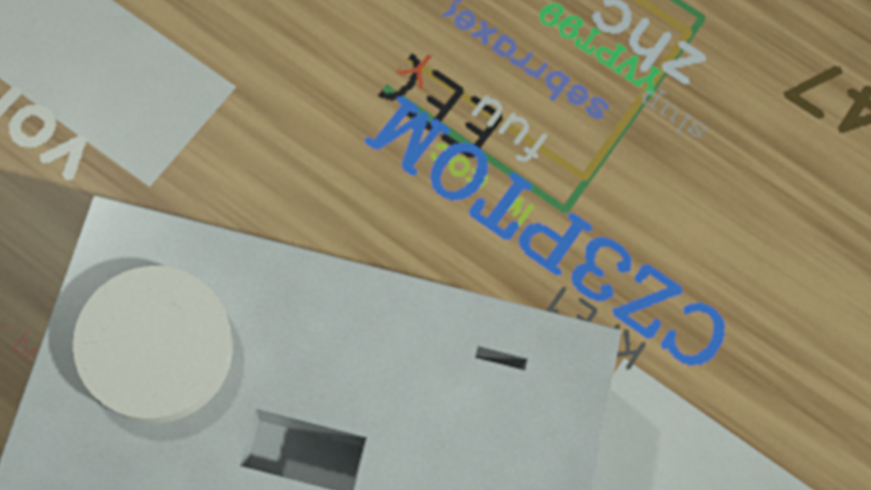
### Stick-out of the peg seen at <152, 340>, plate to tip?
Approximately 1cm.

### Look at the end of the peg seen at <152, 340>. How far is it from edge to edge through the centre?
Approximately 5cm.

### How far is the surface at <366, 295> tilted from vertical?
Approximately 90 degrees.

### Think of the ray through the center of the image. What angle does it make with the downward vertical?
Approximately 20 degrees.

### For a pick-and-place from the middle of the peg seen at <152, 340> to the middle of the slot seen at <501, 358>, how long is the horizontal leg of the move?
Approximately 11cm.

